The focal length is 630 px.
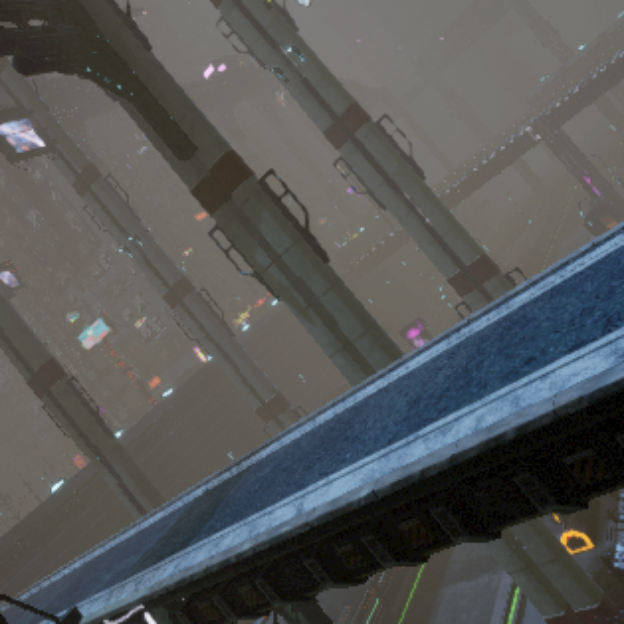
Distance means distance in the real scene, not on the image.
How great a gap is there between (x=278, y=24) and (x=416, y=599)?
1116 inches

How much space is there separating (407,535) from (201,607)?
531cm

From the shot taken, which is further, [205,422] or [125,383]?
[125,383]

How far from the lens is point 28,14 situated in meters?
17.6

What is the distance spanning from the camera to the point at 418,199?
1139 inches

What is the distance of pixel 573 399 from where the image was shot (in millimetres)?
6229

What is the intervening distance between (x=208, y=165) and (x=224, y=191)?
984mm

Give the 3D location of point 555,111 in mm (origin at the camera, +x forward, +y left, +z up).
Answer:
(56076, -21364, 17952)

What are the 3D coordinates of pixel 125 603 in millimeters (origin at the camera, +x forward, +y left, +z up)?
(11829, 3420, -5205)

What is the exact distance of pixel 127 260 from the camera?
2623 inches

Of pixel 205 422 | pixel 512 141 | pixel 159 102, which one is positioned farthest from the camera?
pixel 512 141

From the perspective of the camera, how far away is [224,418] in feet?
170

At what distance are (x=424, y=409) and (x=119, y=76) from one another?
50.5 ft

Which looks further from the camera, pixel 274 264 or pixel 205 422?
pixel 205 422

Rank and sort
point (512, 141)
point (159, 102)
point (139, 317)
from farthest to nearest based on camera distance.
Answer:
1. point (139, 317)
2. point (512, 141)
3. point (159, 102)

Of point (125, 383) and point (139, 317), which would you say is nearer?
point (139, 317)

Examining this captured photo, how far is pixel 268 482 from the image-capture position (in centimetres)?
1204

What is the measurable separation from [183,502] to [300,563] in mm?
6901

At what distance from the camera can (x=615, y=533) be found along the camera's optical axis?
933 inches

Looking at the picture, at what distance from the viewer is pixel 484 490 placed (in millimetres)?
8412

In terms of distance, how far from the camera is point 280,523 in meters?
9.52

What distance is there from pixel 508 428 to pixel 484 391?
57.8 inches

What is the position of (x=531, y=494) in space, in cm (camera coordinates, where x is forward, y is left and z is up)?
(794, -257, -211)
